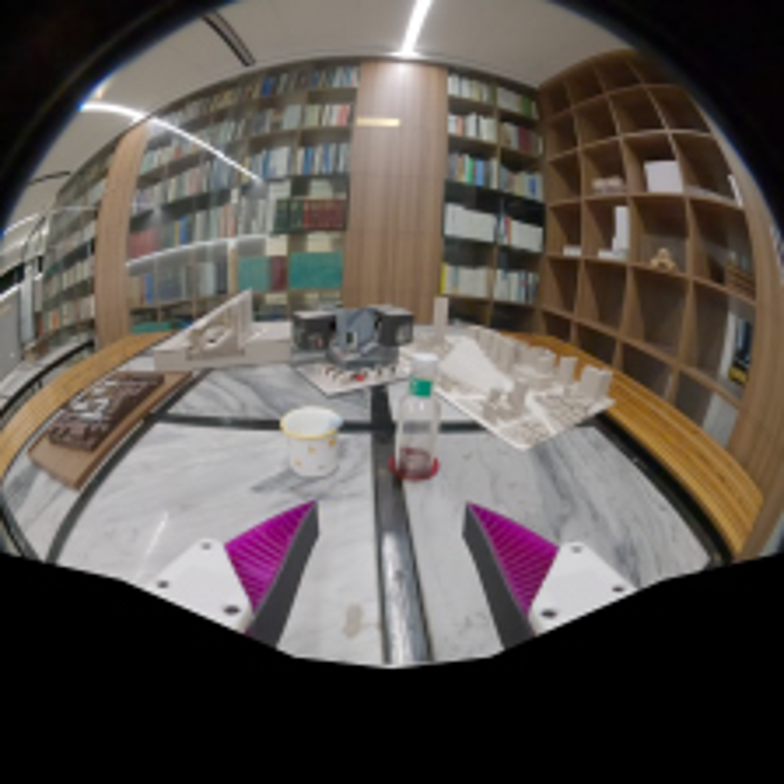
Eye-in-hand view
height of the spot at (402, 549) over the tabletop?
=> 0.0 in
